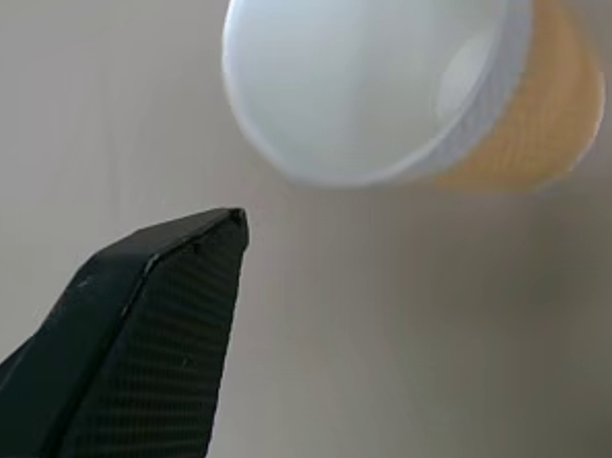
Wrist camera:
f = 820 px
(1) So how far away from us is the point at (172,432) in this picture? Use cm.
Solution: 8.2 centimetres
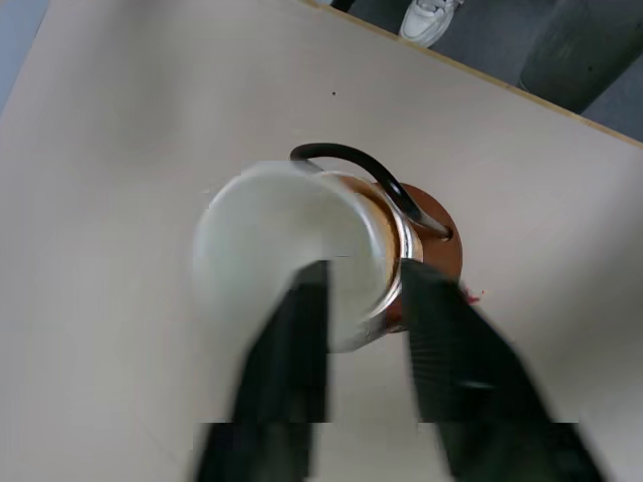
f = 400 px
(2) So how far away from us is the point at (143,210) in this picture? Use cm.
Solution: 36.5 centimetres
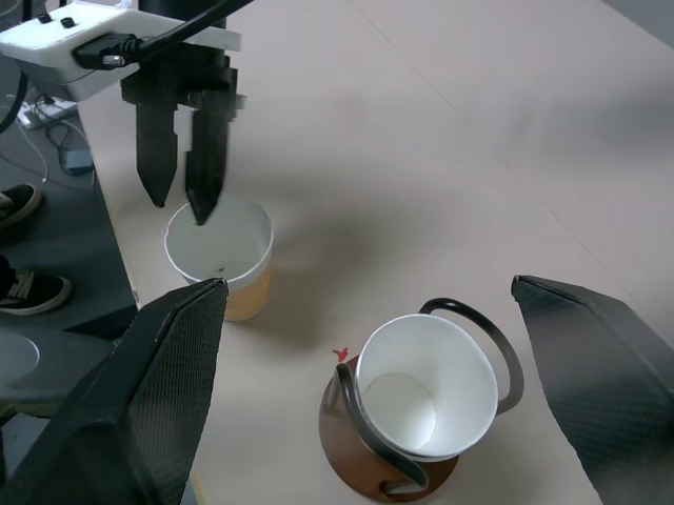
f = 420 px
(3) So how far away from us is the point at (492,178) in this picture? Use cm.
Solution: 44.2 centimetres
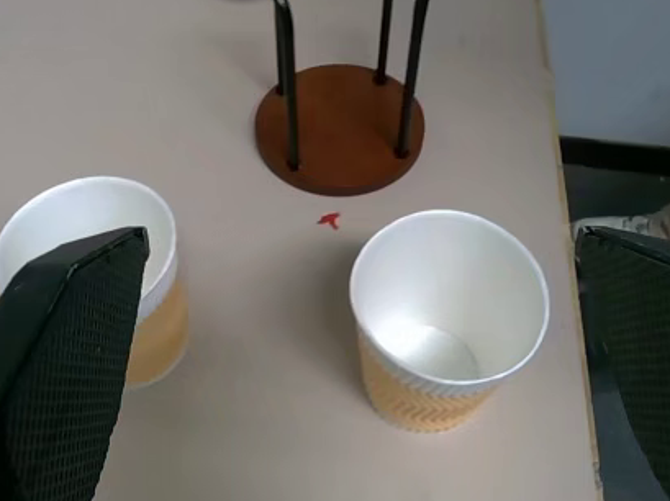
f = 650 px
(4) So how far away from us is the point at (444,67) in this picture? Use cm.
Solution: 42.7 centimetres
